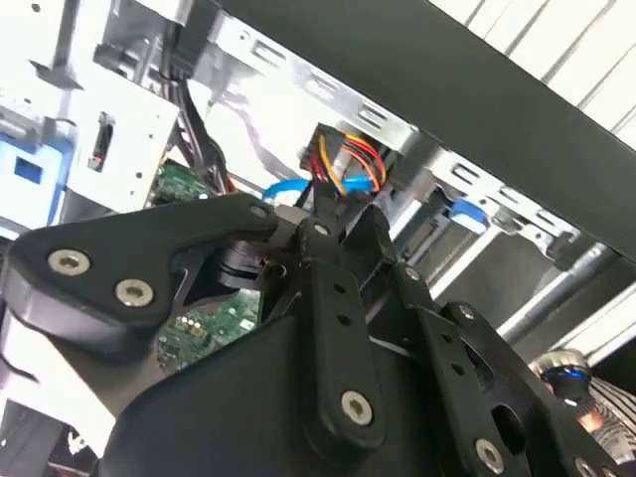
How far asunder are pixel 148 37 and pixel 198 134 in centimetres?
4.9

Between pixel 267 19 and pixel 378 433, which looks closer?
pixel 378 433

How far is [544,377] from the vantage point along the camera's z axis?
0.444 m

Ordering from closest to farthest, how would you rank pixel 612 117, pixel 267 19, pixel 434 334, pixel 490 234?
pixel 434 334 → pixel 267 19 → pixel 490 234 → pixel 612 117

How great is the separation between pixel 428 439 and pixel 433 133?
0.112 m

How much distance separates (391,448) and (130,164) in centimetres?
15.5

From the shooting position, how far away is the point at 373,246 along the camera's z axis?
0.456ft

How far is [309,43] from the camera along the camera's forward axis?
138 millimetres

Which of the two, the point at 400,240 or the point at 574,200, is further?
the point at 400,240

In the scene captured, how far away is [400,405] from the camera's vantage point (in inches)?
3.16

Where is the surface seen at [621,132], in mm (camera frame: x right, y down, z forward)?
(255, -86, 325)

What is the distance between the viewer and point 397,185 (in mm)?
167

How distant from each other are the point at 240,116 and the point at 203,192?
7.2cm

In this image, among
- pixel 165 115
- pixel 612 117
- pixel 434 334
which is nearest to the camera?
pixel 434 334

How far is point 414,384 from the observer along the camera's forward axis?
0.088 metres

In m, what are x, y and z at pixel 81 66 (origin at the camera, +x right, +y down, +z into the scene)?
(-0.091, -0.066, 0.151)

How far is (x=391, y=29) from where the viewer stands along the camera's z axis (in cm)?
13.5

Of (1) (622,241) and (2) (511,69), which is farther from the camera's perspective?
(1) (622,241)

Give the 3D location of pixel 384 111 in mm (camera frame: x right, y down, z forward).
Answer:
(26, -47, 150)

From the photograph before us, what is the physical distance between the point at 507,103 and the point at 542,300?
109 mm

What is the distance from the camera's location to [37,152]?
16.1cm

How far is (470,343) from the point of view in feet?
0.354

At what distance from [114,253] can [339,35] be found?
10.6 centimetres
